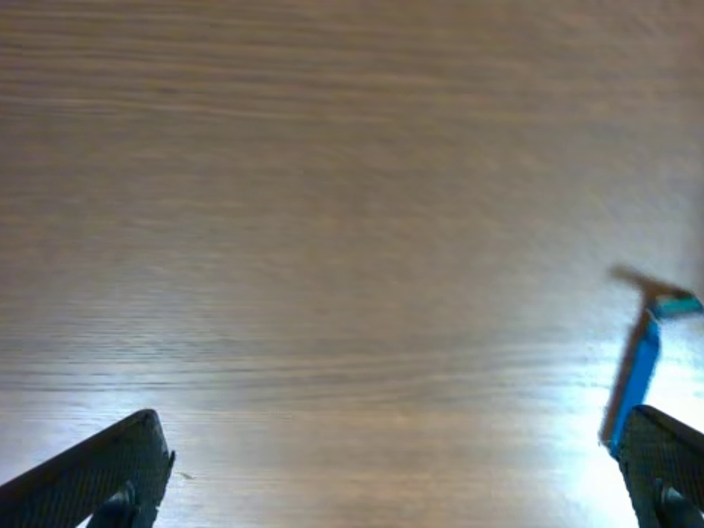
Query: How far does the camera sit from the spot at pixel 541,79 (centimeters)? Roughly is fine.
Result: 24 centimeters
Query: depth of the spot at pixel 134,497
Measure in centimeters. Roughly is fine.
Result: 9 centimeters
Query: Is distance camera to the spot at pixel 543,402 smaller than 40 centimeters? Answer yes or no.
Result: Yes
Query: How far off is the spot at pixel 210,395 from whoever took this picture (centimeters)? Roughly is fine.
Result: 31 centimeters
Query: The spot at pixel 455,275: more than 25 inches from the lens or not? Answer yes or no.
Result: No
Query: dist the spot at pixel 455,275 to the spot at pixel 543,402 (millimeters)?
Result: 104 millimeters
